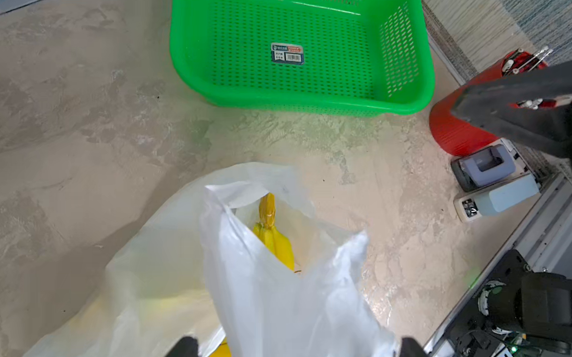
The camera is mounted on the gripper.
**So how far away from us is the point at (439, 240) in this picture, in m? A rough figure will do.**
I'd estimate 0.52 m.

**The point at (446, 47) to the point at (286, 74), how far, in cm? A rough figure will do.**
Approximately 39 cm.

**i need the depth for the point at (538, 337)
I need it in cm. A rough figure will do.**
I'd estimate 39 cm.

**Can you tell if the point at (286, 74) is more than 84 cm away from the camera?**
No

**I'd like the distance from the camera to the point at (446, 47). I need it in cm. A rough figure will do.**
67 cm, roughly.

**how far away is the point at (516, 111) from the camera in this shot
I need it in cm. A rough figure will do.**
Its depth is about 13 cm.

